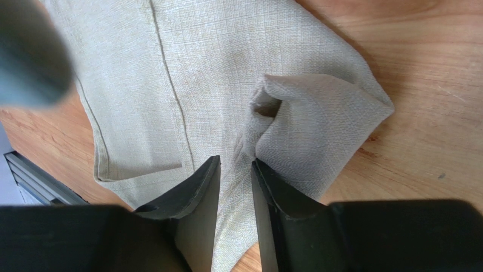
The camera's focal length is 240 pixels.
**How far ahead of the fingertips, in the direction they point, is the large beige woven napkin at (173, 57)?
A) 6.5 centimeters B) 1.5 centimeters C) 3.1 centimeters**
A

**Left/right offset of the large beige woven napkin at (173, 57) with respect to the end effector?
A) right by 4.4 centimeters B) left by 4.4 centimeters**
B

